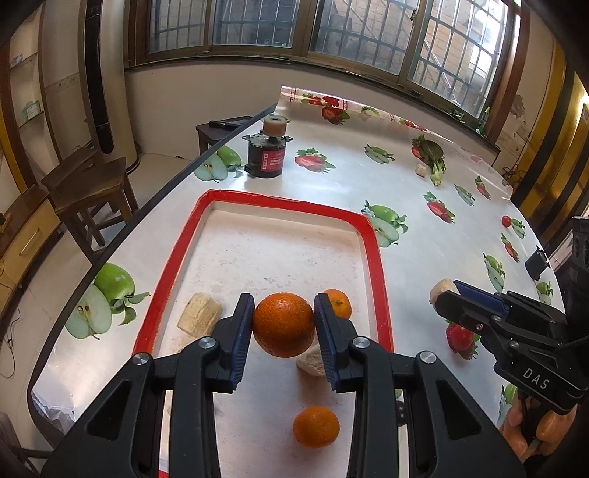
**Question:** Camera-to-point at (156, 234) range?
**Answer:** 226 mm.

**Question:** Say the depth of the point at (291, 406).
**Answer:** 148 mm.

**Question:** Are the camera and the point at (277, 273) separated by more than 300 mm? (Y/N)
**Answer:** N.

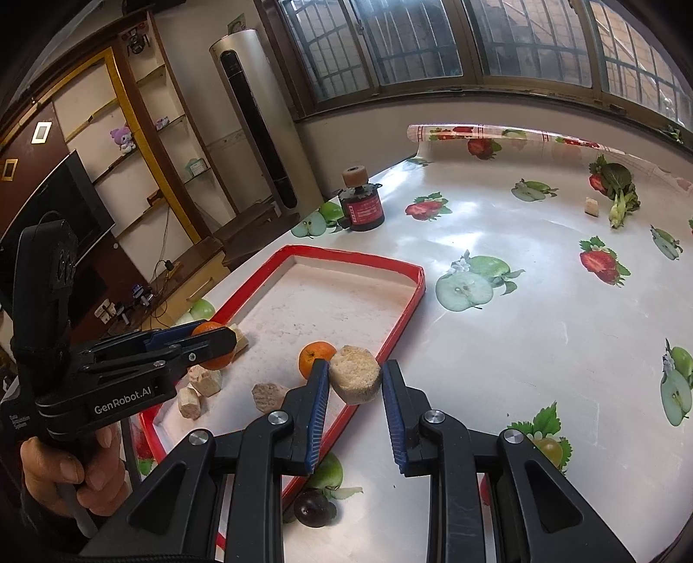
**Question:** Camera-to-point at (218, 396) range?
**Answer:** 239 mm.

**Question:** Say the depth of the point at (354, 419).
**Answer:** 194 mm.

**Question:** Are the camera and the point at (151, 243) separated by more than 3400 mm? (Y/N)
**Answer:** N.

